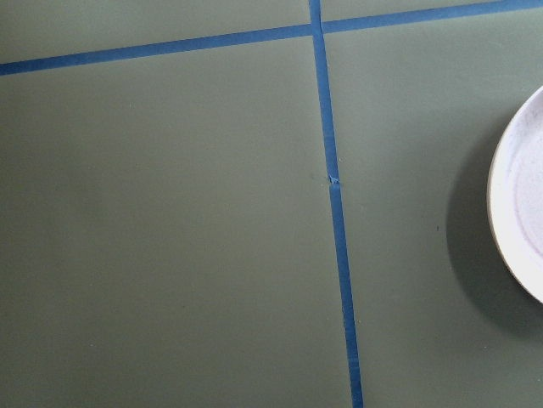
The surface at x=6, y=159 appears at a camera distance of 35 cm.
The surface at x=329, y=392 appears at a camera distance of 37 cm.
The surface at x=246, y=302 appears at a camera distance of 36 cm.
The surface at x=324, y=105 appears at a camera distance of 35 cm.
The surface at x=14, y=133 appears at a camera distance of 35 cm.
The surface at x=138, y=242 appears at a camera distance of 36 cm.
